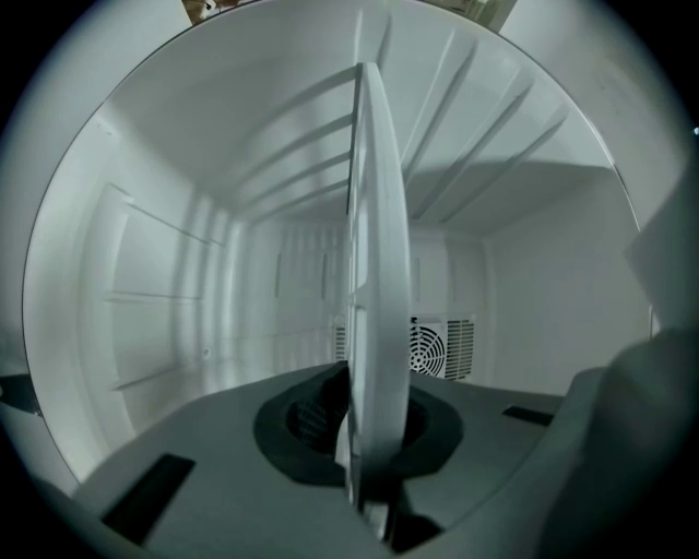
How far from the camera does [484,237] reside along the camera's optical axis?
0.213 metres

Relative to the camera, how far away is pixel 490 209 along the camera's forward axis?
151 millimetres

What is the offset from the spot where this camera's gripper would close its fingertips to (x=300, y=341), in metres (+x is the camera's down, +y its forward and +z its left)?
(0.020, 0.079, 0.068)

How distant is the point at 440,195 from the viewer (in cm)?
14.6

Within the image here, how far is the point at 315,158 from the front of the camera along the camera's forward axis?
0.351ft

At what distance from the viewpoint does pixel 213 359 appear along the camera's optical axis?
0.150 m

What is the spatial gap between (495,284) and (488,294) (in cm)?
1.8

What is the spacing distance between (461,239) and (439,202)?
0.095 m

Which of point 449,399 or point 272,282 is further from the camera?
point 272,282

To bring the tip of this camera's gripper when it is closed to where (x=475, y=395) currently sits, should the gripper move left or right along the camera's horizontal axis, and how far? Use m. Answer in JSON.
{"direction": "right", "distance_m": 0.047}

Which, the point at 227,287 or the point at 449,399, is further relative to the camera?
the point at 227,287

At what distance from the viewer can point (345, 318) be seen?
0.195 metres

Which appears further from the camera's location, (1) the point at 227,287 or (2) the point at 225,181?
(1) the point at 227,287

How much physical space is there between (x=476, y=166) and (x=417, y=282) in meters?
0.144

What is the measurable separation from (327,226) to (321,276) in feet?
0.213

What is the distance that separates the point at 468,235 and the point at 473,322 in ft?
0.431

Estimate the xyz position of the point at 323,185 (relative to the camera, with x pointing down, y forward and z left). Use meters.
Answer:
(-0.088, 0.138, 0.024)

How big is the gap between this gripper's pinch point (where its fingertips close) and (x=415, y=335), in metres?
0.110

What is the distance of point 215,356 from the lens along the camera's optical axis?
0.155 metres

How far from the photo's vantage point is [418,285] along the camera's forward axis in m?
0.205

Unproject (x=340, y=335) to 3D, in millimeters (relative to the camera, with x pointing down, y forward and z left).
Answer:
(66, 193, 12)

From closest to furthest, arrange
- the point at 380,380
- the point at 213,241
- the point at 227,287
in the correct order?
1. the point at 380,380
2. the point at 213,241
3. the point at 227,287

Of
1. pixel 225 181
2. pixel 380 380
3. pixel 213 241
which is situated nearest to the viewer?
pixel 380 380

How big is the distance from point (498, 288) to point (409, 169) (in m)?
0.210

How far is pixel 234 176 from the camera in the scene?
0.368 ft

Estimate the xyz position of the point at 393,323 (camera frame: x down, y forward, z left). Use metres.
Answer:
(0.012, 0.045, -0.012)

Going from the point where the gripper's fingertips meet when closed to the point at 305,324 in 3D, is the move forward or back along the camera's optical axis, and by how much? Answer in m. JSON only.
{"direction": "forward", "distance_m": 0.082}
